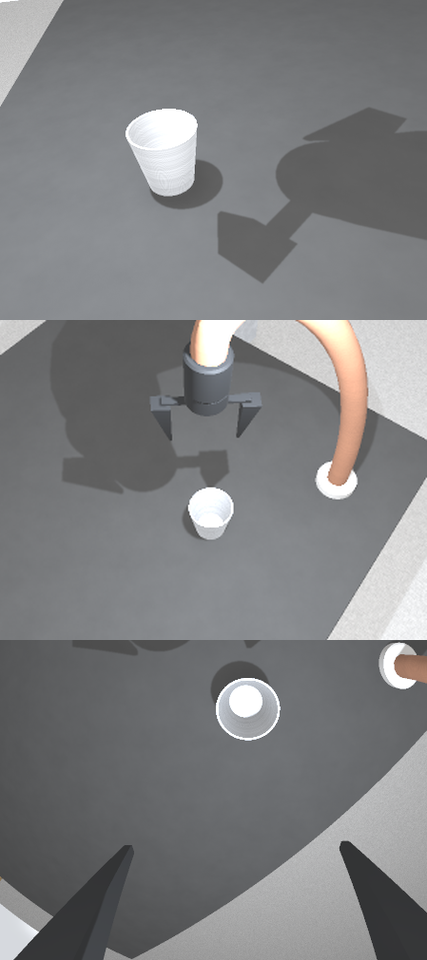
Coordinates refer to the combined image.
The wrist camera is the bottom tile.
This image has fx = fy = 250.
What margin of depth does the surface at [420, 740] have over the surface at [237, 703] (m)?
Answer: around 0.771 m
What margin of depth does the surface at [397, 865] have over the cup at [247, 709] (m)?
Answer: around 1.305 m
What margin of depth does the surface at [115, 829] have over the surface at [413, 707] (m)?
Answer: around 0.207 m
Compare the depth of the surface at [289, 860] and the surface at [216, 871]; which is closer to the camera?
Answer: the surface at [216, 871]
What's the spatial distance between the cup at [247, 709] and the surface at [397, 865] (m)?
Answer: around 2.134 m
